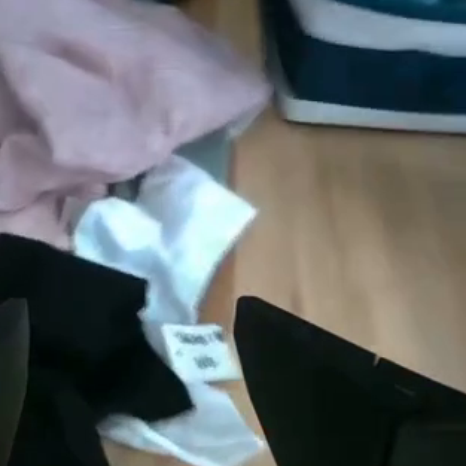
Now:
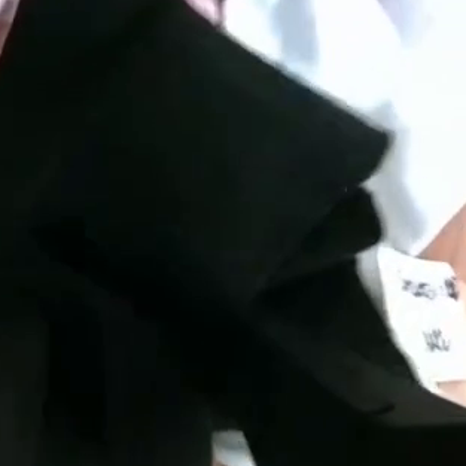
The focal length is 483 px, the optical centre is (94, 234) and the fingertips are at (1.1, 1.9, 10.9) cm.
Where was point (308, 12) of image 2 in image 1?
[110, 234]
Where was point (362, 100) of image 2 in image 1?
[142, 262]
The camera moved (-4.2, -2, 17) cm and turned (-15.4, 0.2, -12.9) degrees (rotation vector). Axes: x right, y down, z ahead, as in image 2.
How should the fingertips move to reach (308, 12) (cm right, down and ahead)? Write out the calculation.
Same point in image 1: (110, 234)
Lens distortion: small
Without the rotation = (110, 234) rotated by (15.4, -0.2, 12.9) degrees = (123, 106)
Shift in x = 123 - 308 = -185 px
Pixels from centre = 123 - 94 = 29 px
Depth = (focal length · move right - pixels from centre · move ahead) / shift = (483 · (-4.2) - 29 · 17) / (-185) = (-2028.6 - 493) / (-185) = -2521.6 / (-185) = 13.6 cm
Right of the camera = (x - centre x) · depth / focal length = (308 - 94) · 13.6 / 483 = 6.0 cm
Down from the camera = (y - centre y) · depth / focal length = (12 - 234) · 13.6 / 483 = -6.3 cm
From the fingertips = (right, down, depth) - fingertips = (6.0, -6.3, 13.6) - (1.1, 1.9, 10.9) = (4.9, -8.2, 2.7) cm
Between the fingers? no
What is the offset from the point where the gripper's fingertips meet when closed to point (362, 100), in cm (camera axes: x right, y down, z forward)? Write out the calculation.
Same point in image 1: (142, 262)
Lens distortion: small
Without the rotation = (142, 262) rotated by (15.4, -0.2, 12.9) degrees = (148, 142)
Shift in x = 148 - 362 = -214 px
Pixels from centre = 148 - 94 = 54 px
Depth = (focal length · move right - pixels from centre · move ahead) / shift = (483 · (-4.2) - 54 · 17) / (-214) = (-2028.6 - 918) / (-214) = -2946.6 / (-214) = 13.8 cm
Right of the camera = (x - centre x) · depth / focal length = (362 - 94) · 13.8 / 483 = 7.7 cm
Down from the camera = (y - centre y) · depth / focal length = (100 - 234) · 13.8 / 483 = -3.8 cm
From the fingertips = (right, down, depth) - fingertips = (7.7, -3.8, 13.8) - (1.1, 1.9, 10.9) = (6.6, -5.7, 2.9) cm
Between the fingers? no
